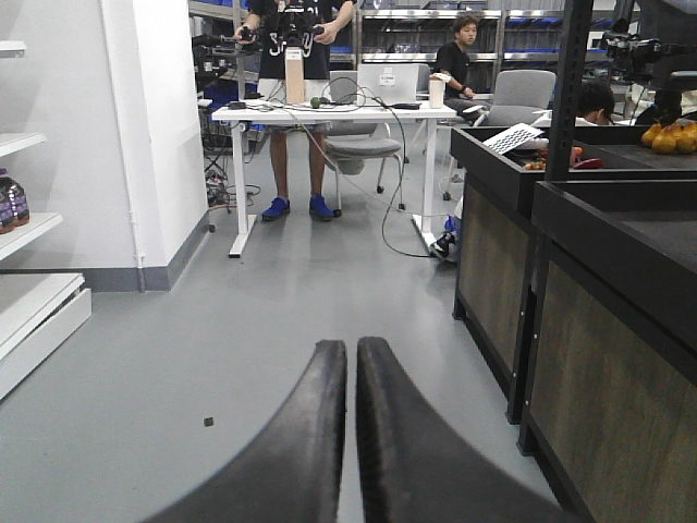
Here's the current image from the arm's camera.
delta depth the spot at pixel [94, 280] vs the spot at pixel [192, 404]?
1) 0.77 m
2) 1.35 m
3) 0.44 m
1) 0.77 m
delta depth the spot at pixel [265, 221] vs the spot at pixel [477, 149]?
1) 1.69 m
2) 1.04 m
1) 1.69 m
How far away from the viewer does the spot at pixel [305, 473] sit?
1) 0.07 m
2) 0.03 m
1) 0.07 m
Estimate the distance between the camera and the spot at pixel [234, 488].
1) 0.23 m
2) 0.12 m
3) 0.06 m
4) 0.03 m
3) 0.06 m
